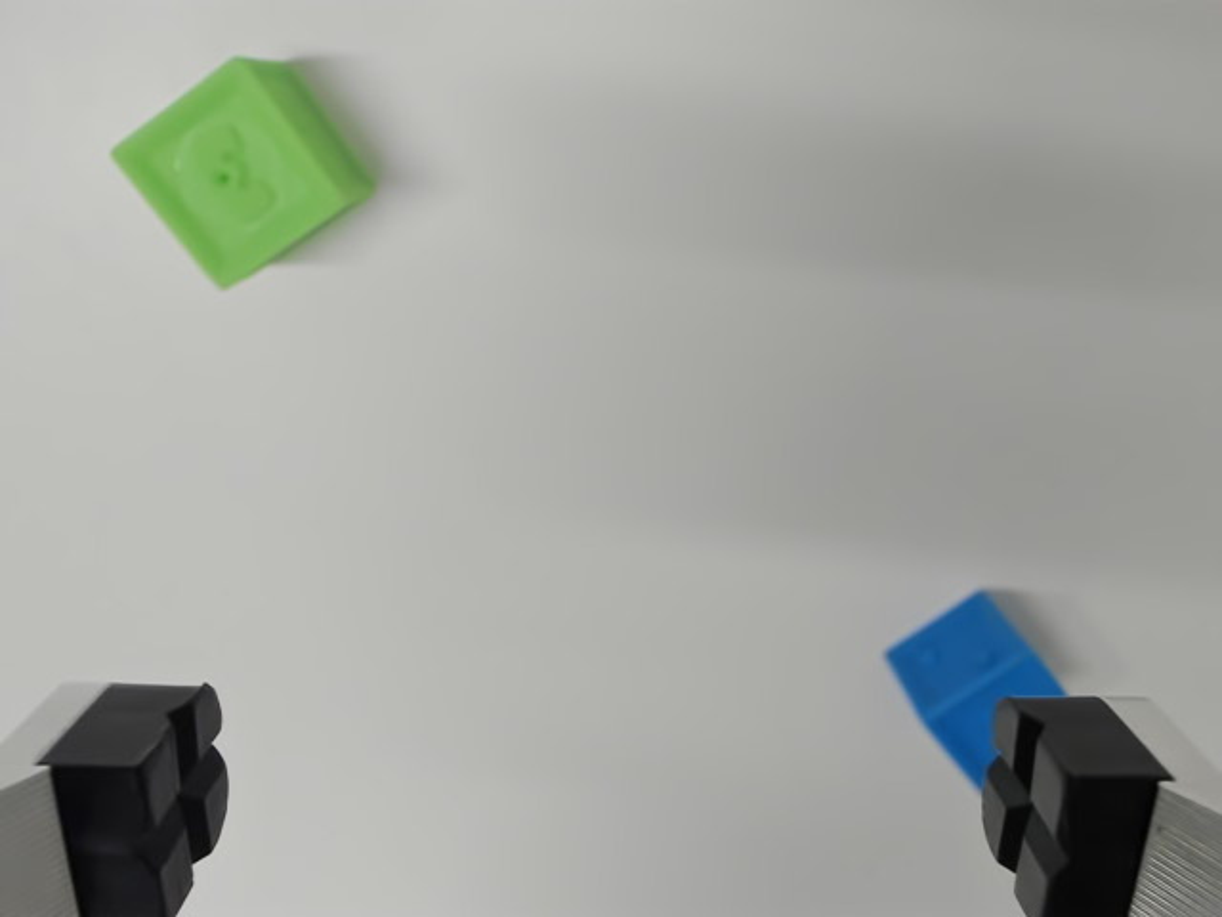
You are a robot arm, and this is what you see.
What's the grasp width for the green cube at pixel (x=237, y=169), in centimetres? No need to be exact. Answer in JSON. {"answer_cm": 7}
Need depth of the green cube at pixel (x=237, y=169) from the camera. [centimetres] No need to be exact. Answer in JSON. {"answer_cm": 32}
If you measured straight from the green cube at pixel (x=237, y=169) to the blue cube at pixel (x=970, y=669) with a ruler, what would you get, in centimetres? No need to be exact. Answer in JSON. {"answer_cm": 34}
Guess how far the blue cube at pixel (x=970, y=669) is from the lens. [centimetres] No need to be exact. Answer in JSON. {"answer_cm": 40}
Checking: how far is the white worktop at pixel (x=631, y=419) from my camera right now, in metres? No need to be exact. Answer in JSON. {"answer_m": 0.40}
